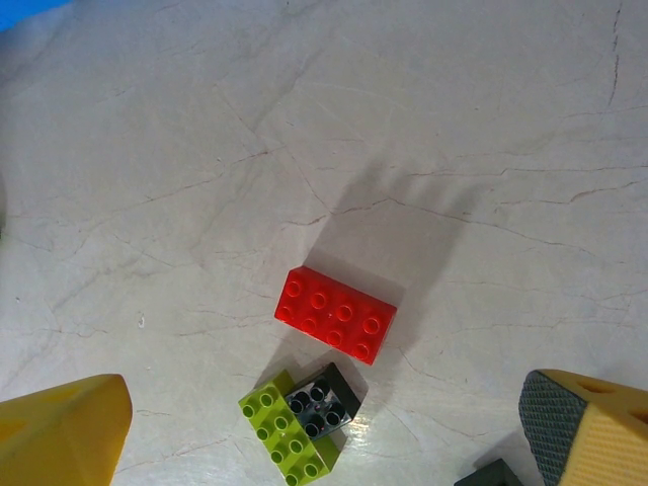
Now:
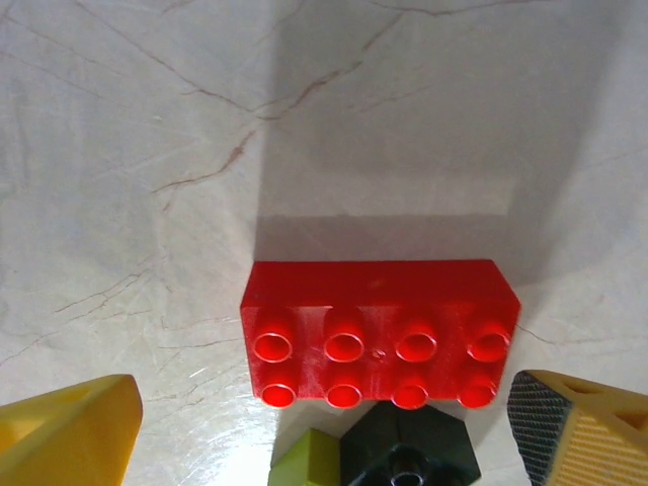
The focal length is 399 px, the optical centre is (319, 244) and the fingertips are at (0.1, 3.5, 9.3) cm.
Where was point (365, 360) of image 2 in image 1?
[323, 313]
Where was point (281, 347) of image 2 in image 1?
[297, 289]
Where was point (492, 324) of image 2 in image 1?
[375, 316]
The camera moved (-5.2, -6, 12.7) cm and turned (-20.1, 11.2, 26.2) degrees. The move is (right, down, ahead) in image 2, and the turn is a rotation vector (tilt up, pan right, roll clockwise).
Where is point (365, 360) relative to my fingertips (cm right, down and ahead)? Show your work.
Match in image 1: (323, 313)
Lens distortion: small
Without the rotation = (323, 313) rotated by (20.1, -11.2, -26.2) degrees = (245, 185)
Parallax in y = 185 - 360 = -175 px
Pixels from centre = 185 - 244 = -59 px
Depth = (focal length · move down - pixels from centre · move ahead) / parallax = (399 · (-6) - (-59) · 12.7) / (-175) = (-2394 - (-749.3)) / (-175) = -1644.7 / (-175) = 9.4 cm
Right of the camera = (x - centre x) · depth / focal length = (365 - 319) · 9.4 / 399 = 1.1 cm
Down from the camera = (y - centre y) · depth / focal length = (360 - 244) · 9.4 / 399 = 2.7 cm
Offset = (right, down, depth) - fingertips = (1.1, 2.7, 9.4) - (0.1, 3.5, 9.3) = (1.0, -0.8, 0.1) cm
Between the fingers? yes
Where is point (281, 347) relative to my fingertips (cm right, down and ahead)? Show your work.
Match in image 1: (297, 289)
Lens distortion: small
Without the rotation = (297, 289) rotated by (20.1, -11.2, -26.2) degrees = (209, 175)
Parallax in y = 175 - 347 = -172 px
Pixels from centre = 175 - 244 = -69 px
Depth = (focal length · move down - pixels from centre · move ahead) / parallax = (399 · (-6) - (-69) · 12.7) / (-172) = (-2394 - (-876.3)) / (-172) = -1517.7 / (-172) = 8.8 cm
Right of the camera = (x - centre x) · depth / focal length = (281 - 319) · 8.8 / 399 = -0.8 cm
Down from the camera = (y - centre y) · depth / focal length = (347 - 244) · 8.8 / 399 = 2.3 cm
Offset = (right, down, depth) - fingertips = (-0.8, 2.3, 8.8) - (0.1, 3.5, 9.3) = (-0.9, -1.2, -0.5) cm
Between the fingers? maybe
